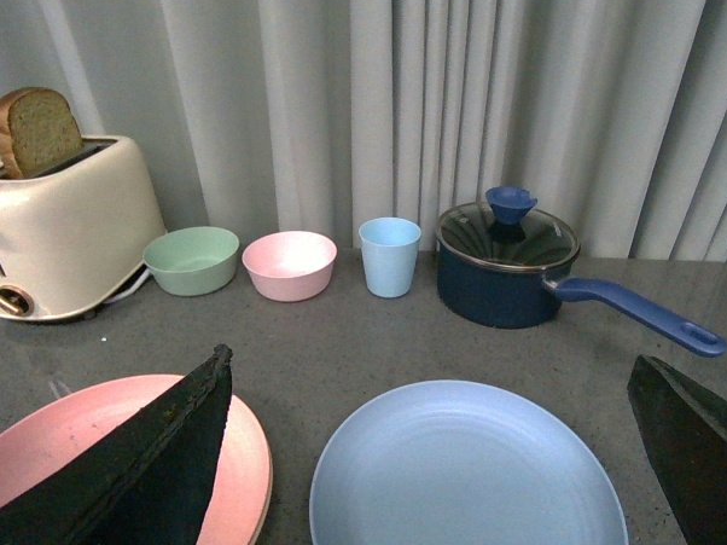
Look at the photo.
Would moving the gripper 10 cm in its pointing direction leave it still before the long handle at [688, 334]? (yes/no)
yes
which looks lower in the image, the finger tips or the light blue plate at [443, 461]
the light blue plate at [443, 461]
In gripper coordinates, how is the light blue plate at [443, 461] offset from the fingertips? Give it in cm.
3.8 to the right; 26.8 down; 18.2 forward
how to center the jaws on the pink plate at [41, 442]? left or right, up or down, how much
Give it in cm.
28.2 to the left; 24.4 down
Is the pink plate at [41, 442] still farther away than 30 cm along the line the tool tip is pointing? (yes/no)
no
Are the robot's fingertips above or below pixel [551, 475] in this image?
above
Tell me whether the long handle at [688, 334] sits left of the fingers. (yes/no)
no
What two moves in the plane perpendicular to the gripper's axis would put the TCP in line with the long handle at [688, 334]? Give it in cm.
25.2 to the right; 19.1 down
